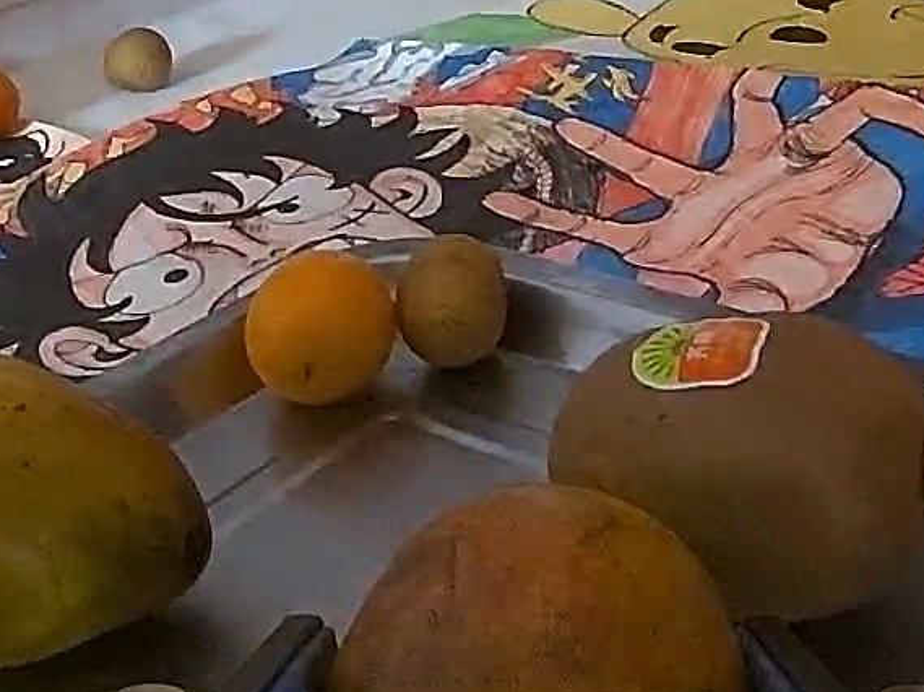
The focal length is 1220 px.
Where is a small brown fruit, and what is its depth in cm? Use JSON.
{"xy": [453, 298], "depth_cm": 26.0}
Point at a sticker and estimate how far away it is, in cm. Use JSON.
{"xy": [702, 353], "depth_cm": 17.7}
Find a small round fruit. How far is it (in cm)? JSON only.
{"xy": [137, 56], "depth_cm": 45.0}
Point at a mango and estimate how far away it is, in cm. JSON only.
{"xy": [0, 509], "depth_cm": 17.3}
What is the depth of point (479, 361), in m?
0.27
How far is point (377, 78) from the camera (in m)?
0.44
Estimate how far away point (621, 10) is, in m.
0.51
